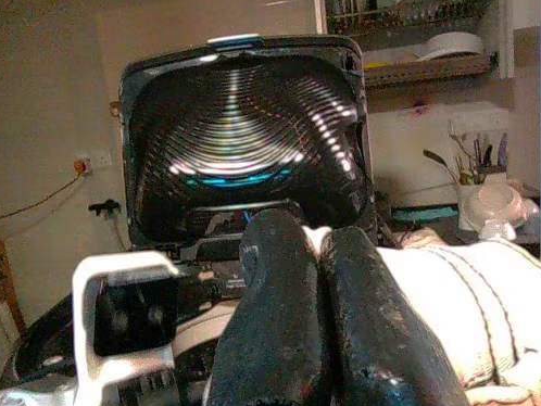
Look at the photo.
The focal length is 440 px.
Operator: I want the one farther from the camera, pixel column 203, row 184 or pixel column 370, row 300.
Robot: Pixel column 203, row 184.
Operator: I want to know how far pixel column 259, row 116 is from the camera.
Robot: 784 millimetres.
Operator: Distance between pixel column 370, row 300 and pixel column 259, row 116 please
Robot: 739 millimetres.
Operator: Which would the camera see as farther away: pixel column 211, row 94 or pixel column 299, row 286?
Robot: Pixel column 211, row 94.
